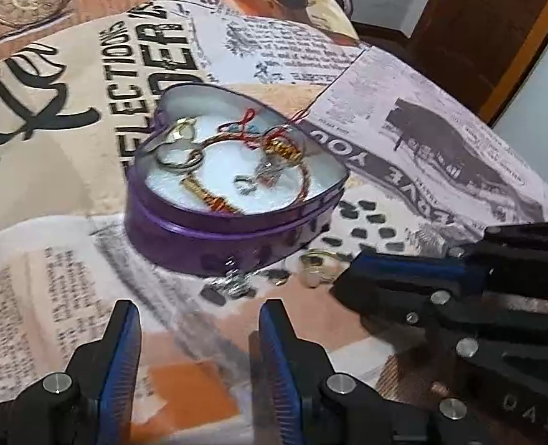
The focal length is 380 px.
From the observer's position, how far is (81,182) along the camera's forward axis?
161mm

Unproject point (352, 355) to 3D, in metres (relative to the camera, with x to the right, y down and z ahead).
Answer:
(0.031, 0.050, 0.140)

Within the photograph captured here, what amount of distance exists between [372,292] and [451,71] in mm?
2107

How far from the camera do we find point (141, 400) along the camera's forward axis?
10.5 cm

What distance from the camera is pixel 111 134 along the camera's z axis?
0.616 ft

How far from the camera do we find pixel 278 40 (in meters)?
0.318

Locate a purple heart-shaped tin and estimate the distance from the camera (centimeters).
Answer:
(200,233), 13.7 centimeters

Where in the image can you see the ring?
(316, 264)

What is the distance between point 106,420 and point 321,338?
93 millimetres

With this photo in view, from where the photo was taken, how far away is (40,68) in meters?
0.243

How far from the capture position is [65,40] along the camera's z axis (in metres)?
0.277

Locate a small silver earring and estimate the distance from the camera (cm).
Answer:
(231, 289), 15.2 cm

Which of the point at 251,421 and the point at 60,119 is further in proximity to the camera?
the point at 60,119

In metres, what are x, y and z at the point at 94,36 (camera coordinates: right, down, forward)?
(-0.143, -0.157, 0.267)

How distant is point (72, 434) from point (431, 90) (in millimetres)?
414

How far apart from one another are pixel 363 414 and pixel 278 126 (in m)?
0.154

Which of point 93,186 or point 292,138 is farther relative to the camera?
point 292,138

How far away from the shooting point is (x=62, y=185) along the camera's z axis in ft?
0.516

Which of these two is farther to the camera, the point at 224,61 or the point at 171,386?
the point at 224,61

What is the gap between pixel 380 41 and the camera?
2033 mm
